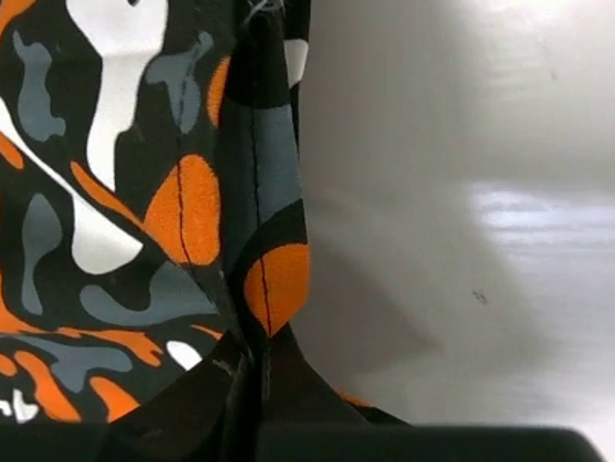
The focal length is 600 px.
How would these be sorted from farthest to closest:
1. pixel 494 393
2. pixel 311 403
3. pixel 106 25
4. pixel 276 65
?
pixel 494 393 → pixel 106 25 → pixel 276 65 → pixel 311 403

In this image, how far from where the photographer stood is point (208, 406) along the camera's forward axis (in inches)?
3.34

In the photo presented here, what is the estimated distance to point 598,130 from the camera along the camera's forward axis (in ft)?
0.462

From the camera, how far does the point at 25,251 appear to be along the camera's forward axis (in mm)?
194

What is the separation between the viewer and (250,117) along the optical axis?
0.429 feet

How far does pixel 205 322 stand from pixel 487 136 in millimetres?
95

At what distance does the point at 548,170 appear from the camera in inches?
5.92

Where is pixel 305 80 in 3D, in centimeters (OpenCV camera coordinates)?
(-0.1, -4.2, 17.0)

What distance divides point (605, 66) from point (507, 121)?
2.4 centimetres

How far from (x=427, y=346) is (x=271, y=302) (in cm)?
7.7

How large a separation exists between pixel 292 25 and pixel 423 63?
34 mm

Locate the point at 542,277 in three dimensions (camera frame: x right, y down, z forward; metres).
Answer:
(0.063, 0.013, 0.164)

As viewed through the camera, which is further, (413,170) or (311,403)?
(413,170)

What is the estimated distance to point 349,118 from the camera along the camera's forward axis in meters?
0.169

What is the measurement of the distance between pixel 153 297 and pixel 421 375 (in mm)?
91

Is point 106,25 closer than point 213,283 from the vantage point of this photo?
No

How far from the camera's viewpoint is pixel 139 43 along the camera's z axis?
157mm

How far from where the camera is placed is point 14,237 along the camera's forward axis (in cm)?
19.4

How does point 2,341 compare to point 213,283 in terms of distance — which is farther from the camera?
point 2,341

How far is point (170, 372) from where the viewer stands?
0.191 metres

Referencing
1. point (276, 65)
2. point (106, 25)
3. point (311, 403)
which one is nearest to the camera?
point (311, 403)

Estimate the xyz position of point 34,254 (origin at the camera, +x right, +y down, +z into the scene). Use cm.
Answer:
(-8.9, 0.8, 19.3)

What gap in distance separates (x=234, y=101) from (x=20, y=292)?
11.7 centimetres
